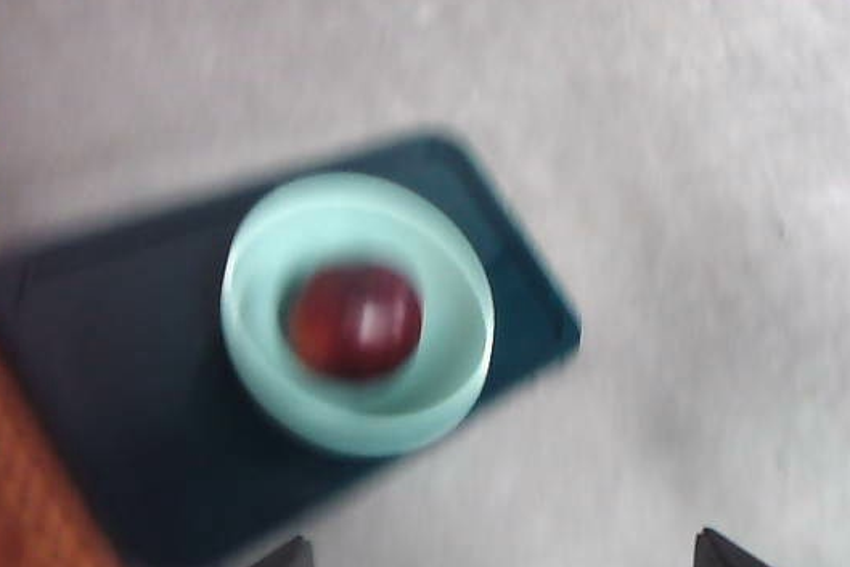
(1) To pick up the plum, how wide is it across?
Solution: 6.1 centimetres
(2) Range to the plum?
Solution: 32.7 centimetres
